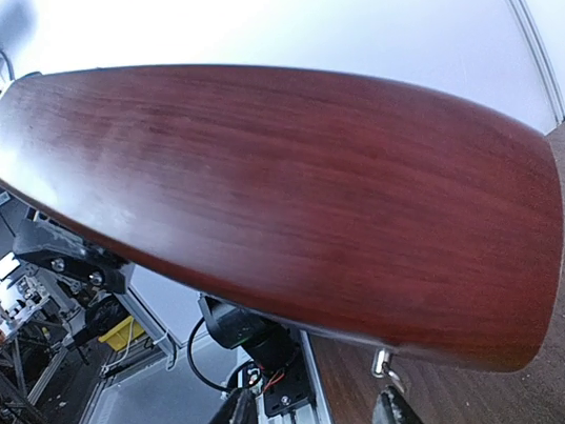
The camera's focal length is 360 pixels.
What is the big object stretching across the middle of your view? It is a glossy, reddish-brown, tapered wooden object that looks like a metronome.
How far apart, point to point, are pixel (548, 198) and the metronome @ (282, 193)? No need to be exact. 0.07 m
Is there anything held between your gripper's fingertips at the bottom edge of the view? No, nothing appears to be held between the fingertips.
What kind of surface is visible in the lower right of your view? A brown, wood-look surface
